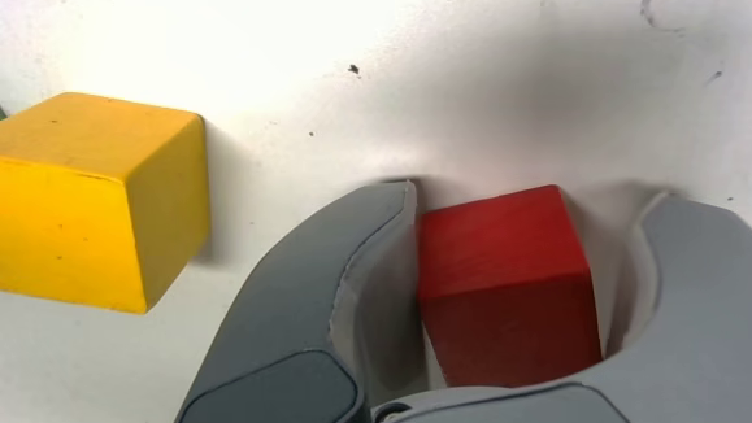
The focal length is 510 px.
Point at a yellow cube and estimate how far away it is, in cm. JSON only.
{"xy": [96, 196], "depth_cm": 10.9}
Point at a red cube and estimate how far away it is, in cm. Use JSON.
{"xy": [507, 280], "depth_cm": 11.3}
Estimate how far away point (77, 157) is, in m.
0.111
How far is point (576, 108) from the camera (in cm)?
13.0
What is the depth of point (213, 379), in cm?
7.4
